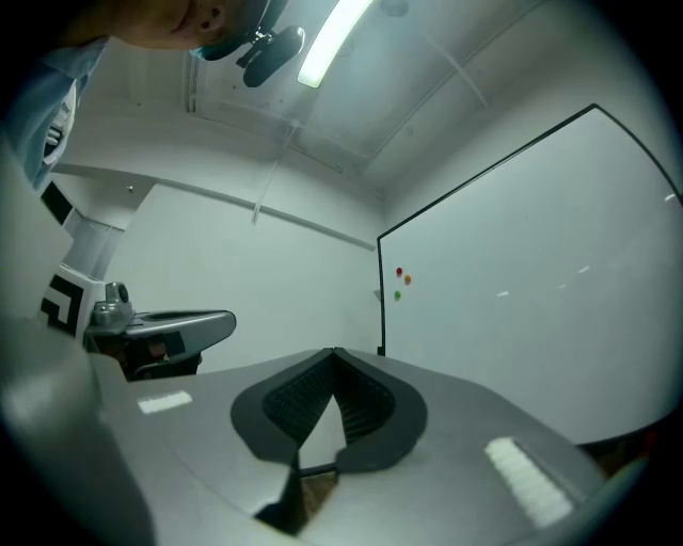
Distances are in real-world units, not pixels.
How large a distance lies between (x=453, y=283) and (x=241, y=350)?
3.832ft

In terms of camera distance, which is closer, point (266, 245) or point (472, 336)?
point (472, 336)

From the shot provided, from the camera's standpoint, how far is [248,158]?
1.303m

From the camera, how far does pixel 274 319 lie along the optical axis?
1.042 m

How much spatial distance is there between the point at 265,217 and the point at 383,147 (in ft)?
4.935

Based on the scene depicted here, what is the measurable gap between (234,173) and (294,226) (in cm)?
77.7

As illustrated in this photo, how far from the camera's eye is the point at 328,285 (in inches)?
53.04

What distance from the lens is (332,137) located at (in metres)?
1.499

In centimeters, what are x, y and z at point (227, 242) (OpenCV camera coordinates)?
(-84.0, -21.2, 104.6)

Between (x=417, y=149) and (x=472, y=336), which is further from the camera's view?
(x=417, y=149)

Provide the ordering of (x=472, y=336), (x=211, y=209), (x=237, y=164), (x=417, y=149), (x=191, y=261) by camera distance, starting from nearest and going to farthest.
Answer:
(x=472, y=336) < (x=191, y=261) < (x=211, y=209) < (x=237, y=164) < (x=417, y=149)

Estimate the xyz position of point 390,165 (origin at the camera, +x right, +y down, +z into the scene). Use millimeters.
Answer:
(609, -1311, 1750)

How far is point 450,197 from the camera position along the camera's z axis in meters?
0.539

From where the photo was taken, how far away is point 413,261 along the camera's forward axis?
2.113ft

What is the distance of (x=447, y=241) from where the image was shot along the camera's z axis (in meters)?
0.527

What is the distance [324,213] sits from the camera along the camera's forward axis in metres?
1.529

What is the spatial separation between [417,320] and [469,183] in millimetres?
565

